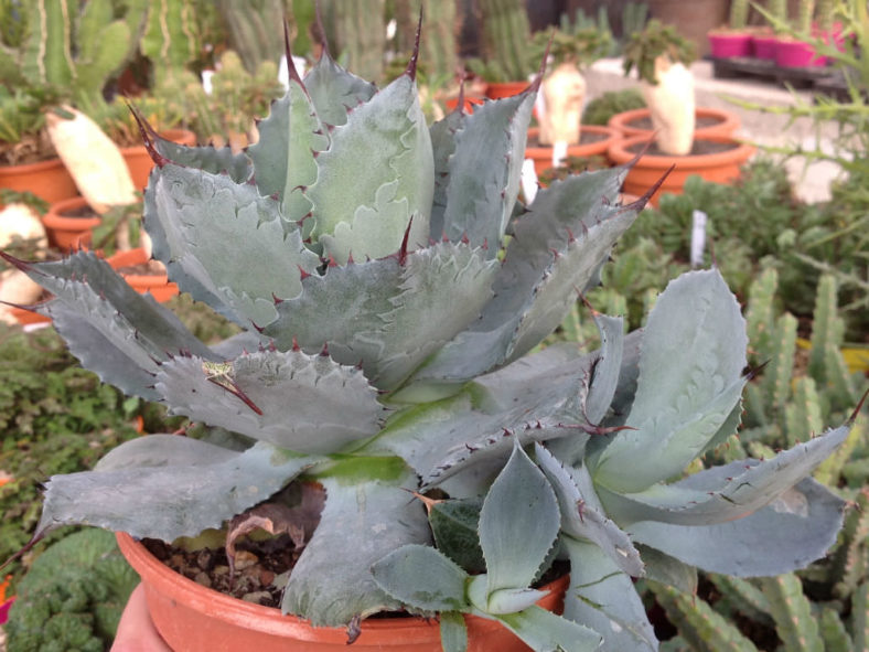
(1) To pick up the background potted plant @ 672,119, how wide is it across?
Solution: 0.19 metres
(2) Tell me which is bigger: the pot rim @ 274,615 or the terracotta pot @ 682,164.
Solution: The pot rim
(3) Tell me which of the pot rim @ 274,615 and the terracotta pot @ 682,164 sits nearer to the lens.
Solution: The pot rim
